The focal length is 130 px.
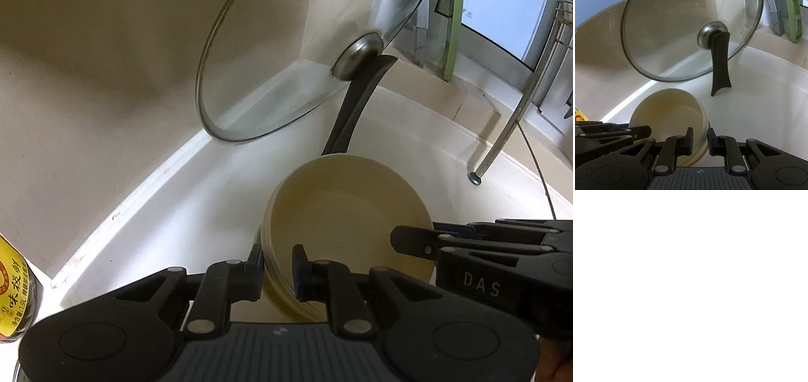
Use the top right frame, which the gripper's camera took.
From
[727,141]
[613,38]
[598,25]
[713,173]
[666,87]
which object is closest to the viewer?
[713,173]

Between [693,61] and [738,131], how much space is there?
24.1cm

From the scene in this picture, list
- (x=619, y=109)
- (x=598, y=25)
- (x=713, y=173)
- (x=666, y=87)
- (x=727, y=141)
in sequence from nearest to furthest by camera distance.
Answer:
(x=713, y=173) → (x=727, y=141) → (x=598, y=25) → (x=619, y=109) → (x=666, y=87)

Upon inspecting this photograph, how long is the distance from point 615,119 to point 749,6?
0.479 meters

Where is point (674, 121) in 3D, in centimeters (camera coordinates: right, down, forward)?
(-2.5, 3.9, 18.8)

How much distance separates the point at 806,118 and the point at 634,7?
422 mm

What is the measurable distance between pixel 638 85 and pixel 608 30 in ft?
0.525

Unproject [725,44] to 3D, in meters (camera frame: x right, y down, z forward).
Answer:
(0.065, -0.097, 0.233)

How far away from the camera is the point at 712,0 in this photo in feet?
1.097

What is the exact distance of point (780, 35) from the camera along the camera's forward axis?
0.900 feet

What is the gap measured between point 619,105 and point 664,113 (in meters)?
0.172

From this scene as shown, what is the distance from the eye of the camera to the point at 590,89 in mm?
228

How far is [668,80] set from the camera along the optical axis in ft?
1.151

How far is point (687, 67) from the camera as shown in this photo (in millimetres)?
379

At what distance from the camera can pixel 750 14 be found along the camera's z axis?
0.982 feet

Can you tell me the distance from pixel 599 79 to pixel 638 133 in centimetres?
17.9

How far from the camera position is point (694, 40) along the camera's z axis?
0.363m

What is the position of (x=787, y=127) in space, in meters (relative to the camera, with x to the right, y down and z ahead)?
(0.207, 0.070, 0.221)

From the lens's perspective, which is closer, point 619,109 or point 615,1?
point 615,1

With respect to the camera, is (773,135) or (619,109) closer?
(773,135)

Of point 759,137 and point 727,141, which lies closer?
point 727,141

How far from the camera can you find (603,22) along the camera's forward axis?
0.613 ft

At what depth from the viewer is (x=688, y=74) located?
38.4 centimetres
